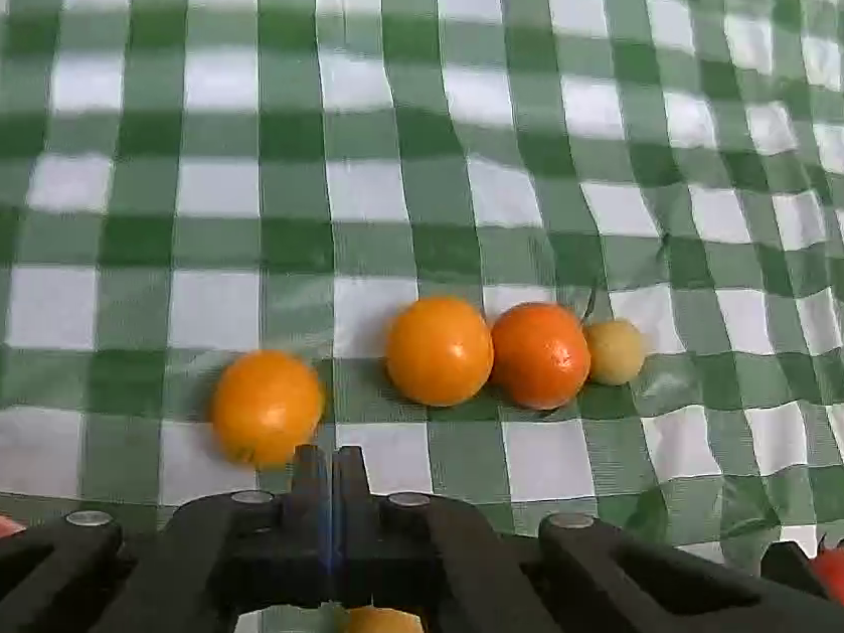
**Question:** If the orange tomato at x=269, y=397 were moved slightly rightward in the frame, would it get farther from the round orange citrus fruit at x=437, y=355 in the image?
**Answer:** no

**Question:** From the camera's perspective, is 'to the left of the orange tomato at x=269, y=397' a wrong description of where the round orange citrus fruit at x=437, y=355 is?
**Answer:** yes

